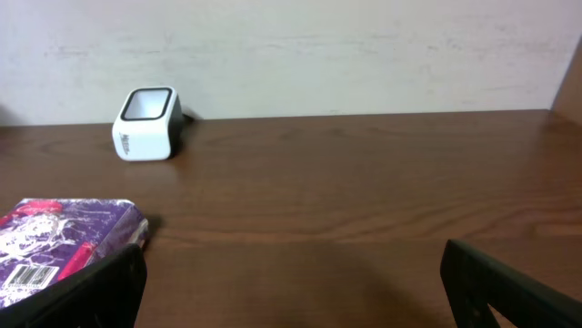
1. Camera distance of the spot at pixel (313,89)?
0.589 m
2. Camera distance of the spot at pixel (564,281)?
0.267 m
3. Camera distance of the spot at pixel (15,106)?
0.603 m
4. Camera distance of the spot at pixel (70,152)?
0.522 m
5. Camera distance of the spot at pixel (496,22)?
0.527 m
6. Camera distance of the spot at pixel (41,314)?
0.058 m
